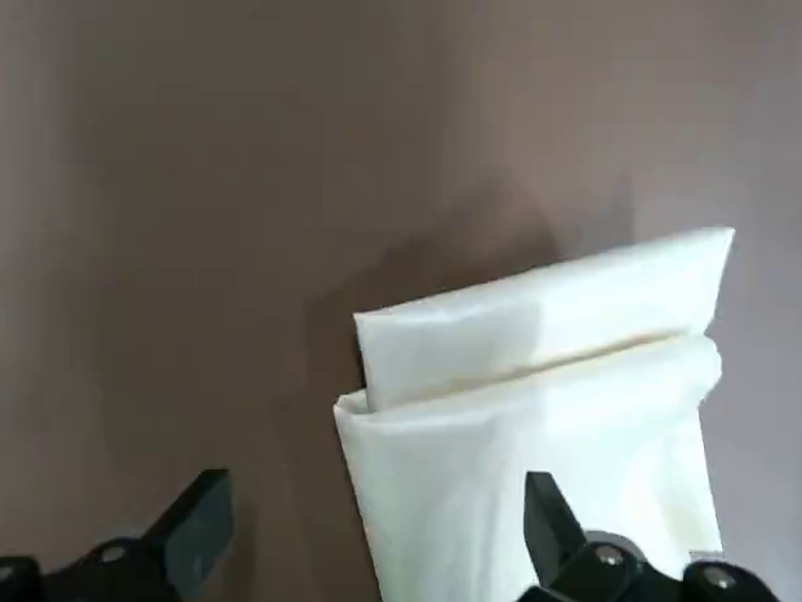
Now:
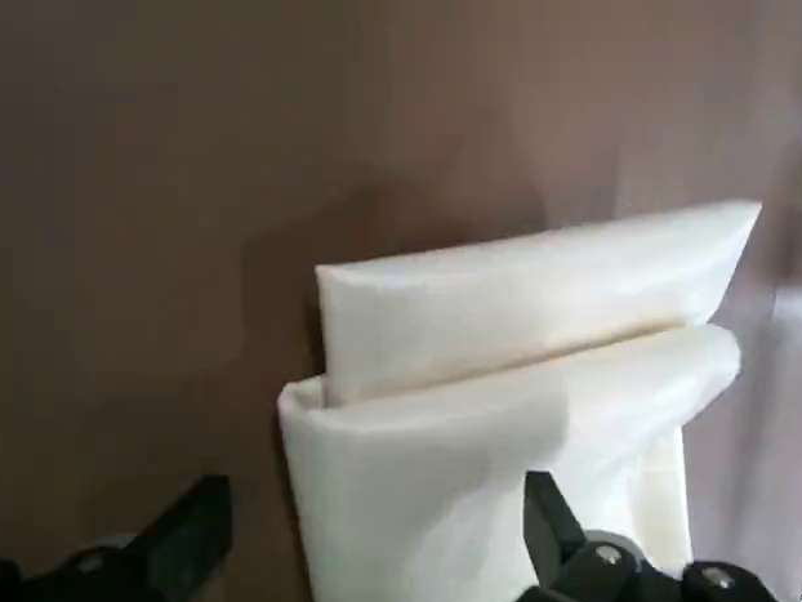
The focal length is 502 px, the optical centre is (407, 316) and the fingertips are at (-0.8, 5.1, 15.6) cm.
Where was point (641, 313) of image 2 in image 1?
[629, 329]
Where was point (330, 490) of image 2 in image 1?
[372, 470]
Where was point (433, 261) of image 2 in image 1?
[445, 300]
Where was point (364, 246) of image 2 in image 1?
[401, 291]
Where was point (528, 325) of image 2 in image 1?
[526, 344]
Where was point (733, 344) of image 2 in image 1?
[714, 352]
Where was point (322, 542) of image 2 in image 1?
[370, 507]
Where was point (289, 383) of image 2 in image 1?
[341, 395]
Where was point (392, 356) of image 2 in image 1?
[412, 374]
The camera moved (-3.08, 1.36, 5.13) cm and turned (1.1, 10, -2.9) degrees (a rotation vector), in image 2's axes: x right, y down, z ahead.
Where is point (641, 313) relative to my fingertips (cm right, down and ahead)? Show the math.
Same point in image 1: (629, 329)
Lens distortion: small
Corrected for the turn = (629, 329) rotated by (-1.1, -10, 2.9) degrees = (530, 346)
Disparity in x = 530 - 641 = -111 px
Pixels from centre = 530 - 407 = 123 px
Depth = (focal length * move right - pixels from centre * move ahead) / disparity = (502 * (-3.08) - 123 * 5.13) / (-111) = (-1546.16 - 630.99) / (-111) = -2177.15 / (-111) = 19.6 cm
Right of the camera = (x - centre x) * depth / focal length = (641 - 407) * 19.6 / 502 = 9.1 cm
Down from the camera = (y - centre y) * depth / focal length = (313 - 316) * 19.6 / 502 = -0.1 cm
From the fingertips = (right, down, depth) - fingertips = (9.1, -0.1, 19.6) - (-0.8, 5.1, 15.6) = (9.9, -5.2, 4.0) cm
Would the fingertips close on that exact spot? no
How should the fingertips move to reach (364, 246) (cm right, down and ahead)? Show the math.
Same point in image 1: (401, 291)
Lens distortion: small
Corrected for the turn = (401, 291) rotated by (-1.1, -10, 2.9) degrees = (313, 298)
Disparity in y = 298 - 246 = 52 px
Pixels from centre = 298 - 316 = -18 px
Depth = (focal length * move down - pixels from centre * move ahead) / disparity = (502 * 1.36 - (-18) * 5.13) / 52 = (682.72 - (-92.34)) / 52 = 775.06 / 52 = 14.9 cm
Right of the camera = (x - centre x) * depth / focal length = (364 - 407) * 14.9 / 502 = -1.3 cm
Down from the camera = (y - centre y) * depth / focal length = (246 - 316) * 14.9 / 502 = -2.1 cm
From the fingertips = (right, down, depth) - fingertips = (-1.3, -2.1, 14.9) - (-0.8, 5.1, 15.6) = (-0.5, -7.2, -0.7) cm
Would the fingertips close on that exact spot? no
